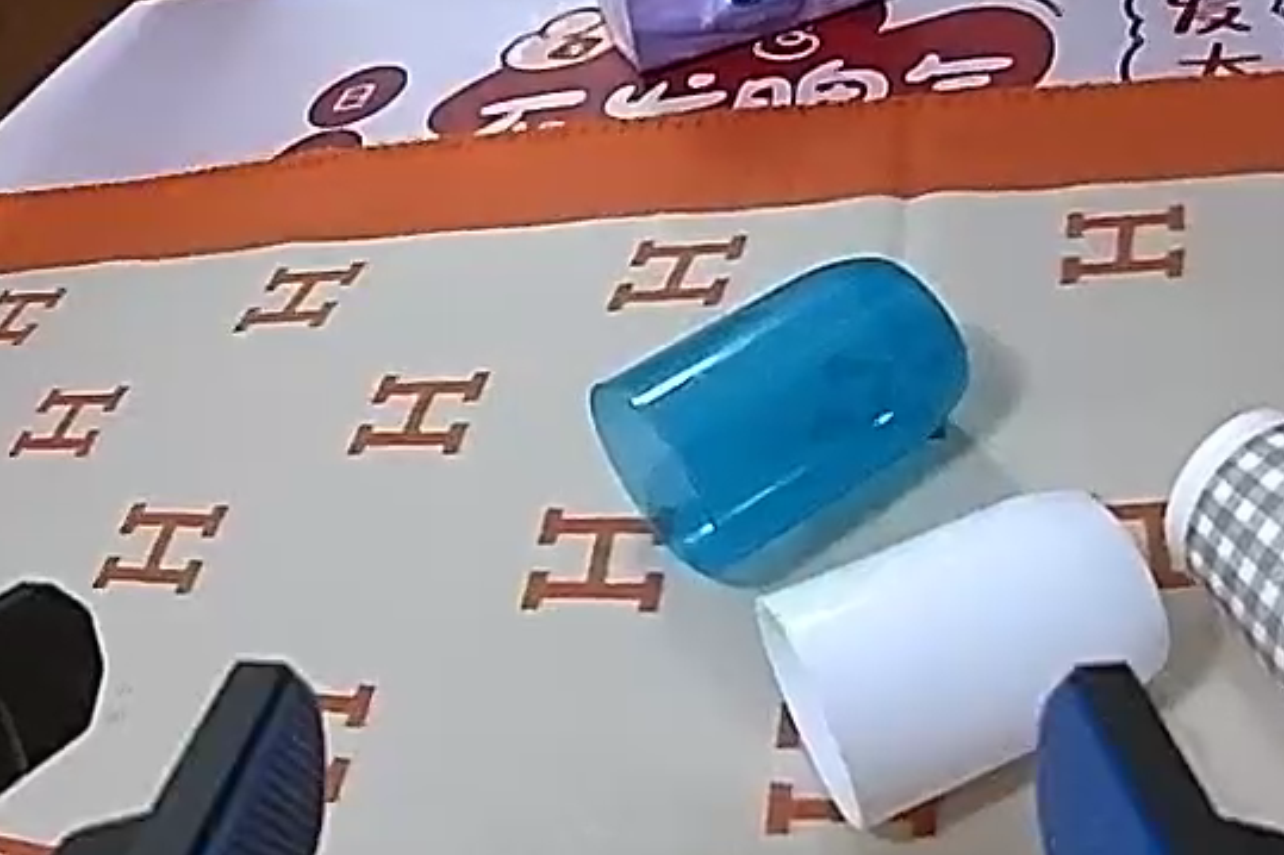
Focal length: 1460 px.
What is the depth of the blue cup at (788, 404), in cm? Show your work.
Actual size ≈ 7.0 cm
Opposite edges: (735, 311), (850, 511)
Size in the image = sqrt((850 - 735)^2 + (511 - 311)^2) = 231 px
Depth = focal length * actual size / size in the image = 1460 * 7.0 / 231 = 44.2 cm
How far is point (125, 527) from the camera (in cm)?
52.0
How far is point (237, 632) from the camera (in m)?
0.46
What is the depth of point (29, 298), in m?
0.68
